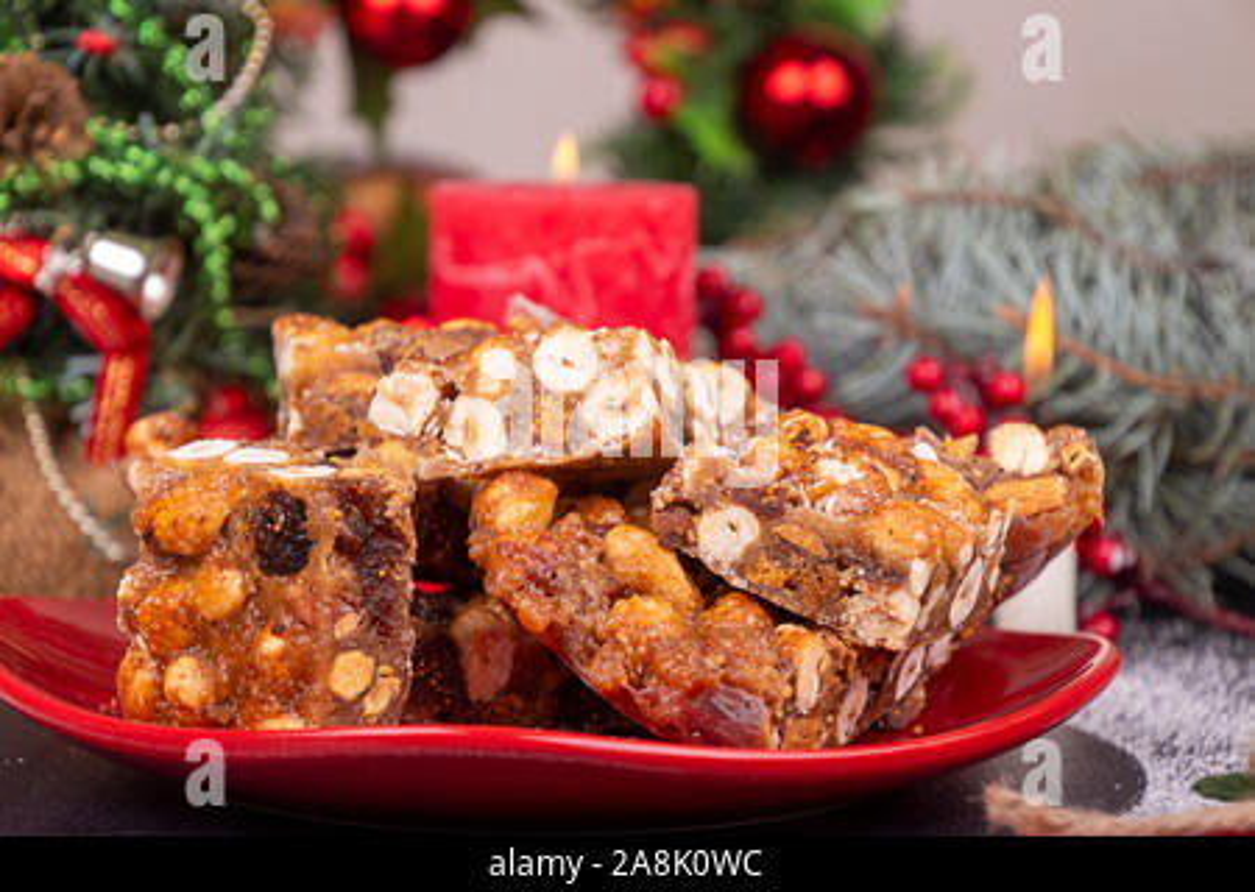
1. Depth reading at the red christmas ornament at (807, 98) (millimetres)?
863 millimetres
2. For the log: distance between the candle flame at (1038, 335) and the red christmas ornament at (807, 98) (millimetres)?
270 millimetres
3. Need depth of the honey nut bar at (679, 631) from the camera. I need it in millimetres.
484 millimetres
